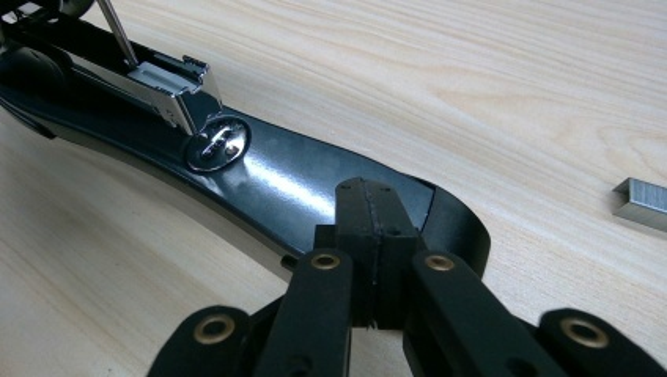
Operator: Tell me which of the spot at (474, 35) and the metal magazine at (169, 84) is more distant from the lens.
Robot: the spot at (474, 35)
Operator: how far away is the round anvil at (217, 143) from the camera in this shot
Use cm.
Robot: approx. 13.1 centimetres
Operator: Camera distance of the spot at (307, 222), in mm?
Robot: approx. 114 millimetres
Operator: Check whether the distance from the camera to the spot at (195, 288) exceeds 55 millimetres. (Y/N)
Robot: Y
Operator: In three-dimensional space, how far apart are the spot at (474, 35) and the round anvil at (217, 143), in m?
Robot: approx. 0.160 metres
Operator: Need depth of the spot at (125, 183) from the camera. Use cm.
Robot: approx. 14.5 centimetres
